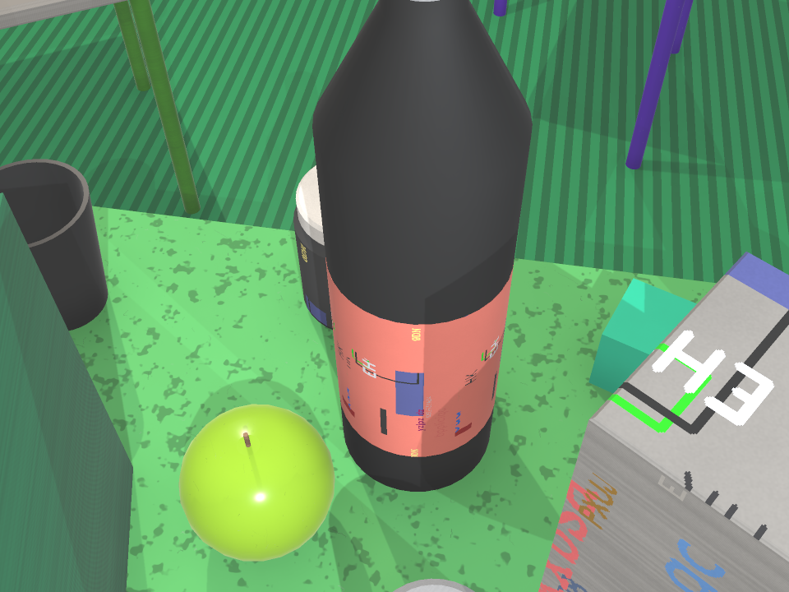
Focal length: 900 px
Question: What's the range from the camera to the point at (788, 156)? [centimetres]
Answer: About 168.2 centimeters.

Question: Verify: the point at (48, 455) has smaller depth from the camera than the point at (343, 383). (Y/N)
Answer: Y.

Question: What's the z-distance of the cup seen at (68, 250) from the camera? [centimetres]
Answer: About 53.3 centimeters.

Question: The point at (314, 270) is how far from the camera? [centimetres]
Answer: About 54.4 centimeters.

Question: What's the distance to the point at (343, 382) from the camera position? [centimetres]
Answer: About 47.0 centimeters.

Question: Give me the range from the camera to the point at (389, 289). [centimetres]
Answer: About 37.9 centimeters.

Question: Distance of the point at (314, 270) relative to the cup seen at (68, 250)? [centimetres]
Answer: About 14.5 centimeters.

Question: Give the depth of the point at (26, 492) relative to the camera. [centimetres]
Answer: About 34.5 centimeters.

